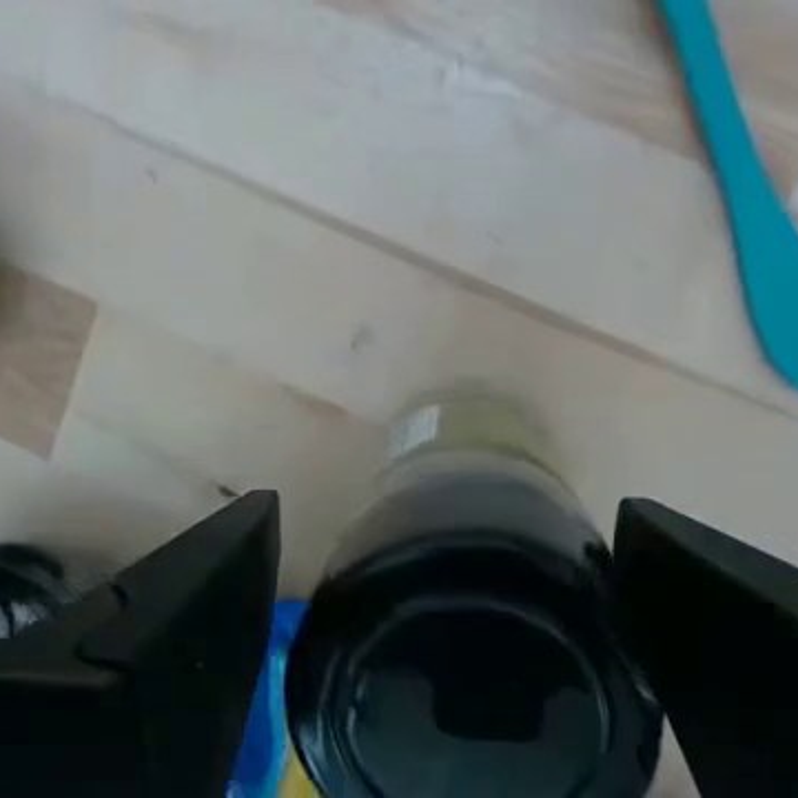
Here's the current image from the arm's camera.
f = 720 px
Q: Would an on-camera flash light the dark-lidded spice jar located at (462,646) less strongly than the blue spoon located at (754,202)?
A: No.
Q: If the true camera distance of the dark-lidded spice jar located at (462,646) were mistakenly recorded as the distance of the blue spoon located at (754,202), would the recorded value for the blue spoon located at (754,202) be too high or too low?
A: Too low.
Q: Using pixel coordinates with the origin at the top-left corner, does the dark-lidded spice jar located at (462,646) have a smaller x value than the blue spoon located at (754,202)?
A: Yes.
Q: Which would be the incorrect pick if the instruction was 'take the one on the left in this view', the blue spoon located at (754,202) or the dark-lidded spice jar located at (462,646)?
A: The blue spoon.
